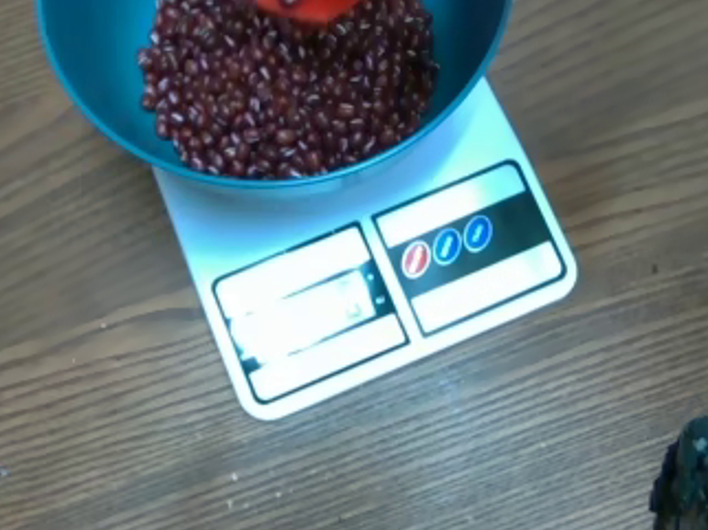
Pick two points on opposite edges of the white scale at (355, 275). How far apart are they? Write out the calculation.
Real size ≈ 15.1 cm
Edge pixels: (202, 301), (532, 173)
Size in pixels = sqrt((532 - 202)^2 + (301 - 173)^2) = 354 px
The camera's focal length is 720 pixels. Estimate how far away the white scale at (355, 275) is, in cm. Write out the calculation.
Distance from the camera = focal length * real size / size in pixels = 720 * 15.1 / 354 = 30.7 cm
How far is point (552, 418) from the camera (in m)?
0.30
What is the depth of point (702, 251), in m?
0.32
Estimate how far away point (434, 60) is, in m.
0.30
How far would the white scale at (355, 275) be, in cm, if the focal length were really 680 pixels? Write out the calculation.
Distance from the camera = focal length * real size / size in pixels = 680 * 15.1 / 354 = 29.0 cm
